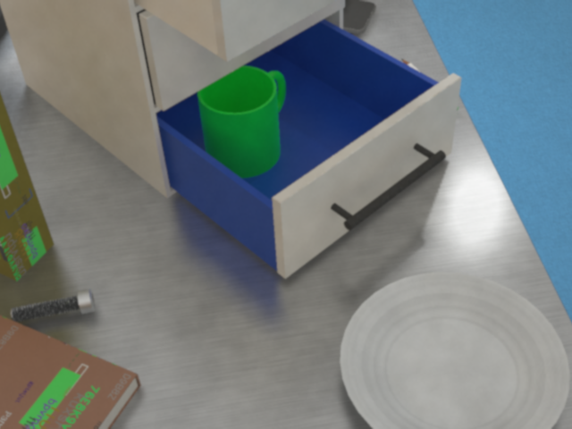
- The bolt @ (56, 307) closer than 80 inches to the lens? (Y/N)
- Y.
- Camera-to-plate @ (453, 357) range? Roughly is fine. Don't use digits.
- Thirty-two inches.
- Estimate the true distance between the bolt @ (56, 307) and the mug @ (244, 131). Roughly is fine. Don't use digits.
- Eleven inches.
- Could you work out the distance between point (280, 197) and the plate @ (453, 357)? Roughly is fine. Don't use digits.
- Nine inches.
